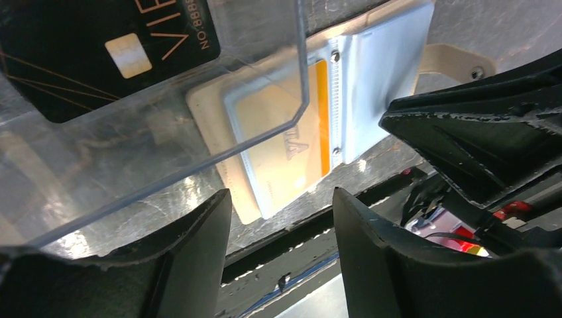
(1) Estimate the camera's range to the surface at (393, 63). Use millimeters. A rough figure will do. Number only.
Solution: 176
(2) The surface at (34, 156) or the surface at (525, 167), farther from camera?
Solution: surface at (525, 167)
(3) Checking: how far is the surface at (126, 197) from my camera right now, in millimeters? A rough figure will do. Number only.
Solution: 126
